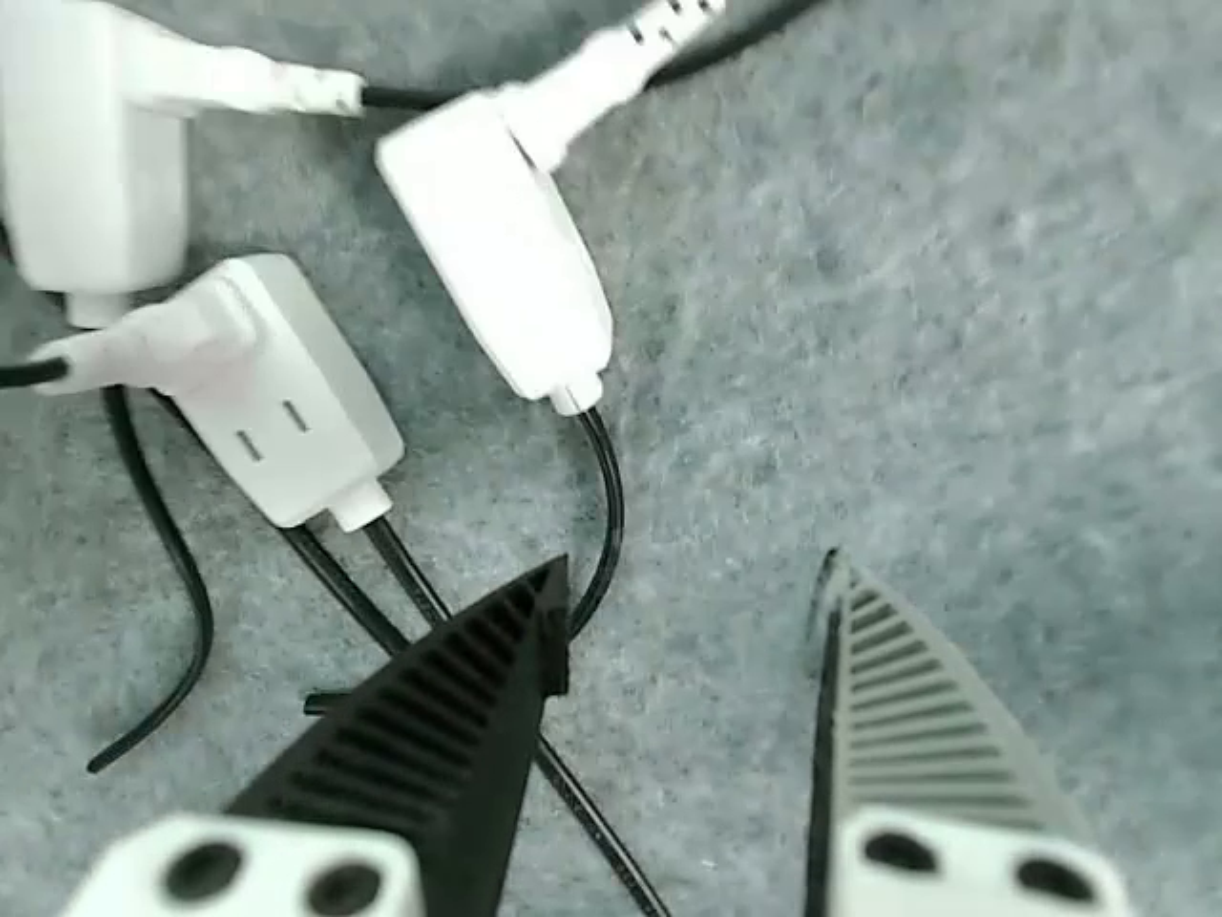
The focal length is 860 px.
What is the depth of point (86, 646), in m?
0.210
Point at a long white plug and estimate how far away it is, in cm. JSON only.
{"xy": [243, 348], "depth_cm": 15.7}
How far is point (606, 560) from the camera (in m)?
0.178
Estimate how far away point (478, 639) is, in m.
0.112
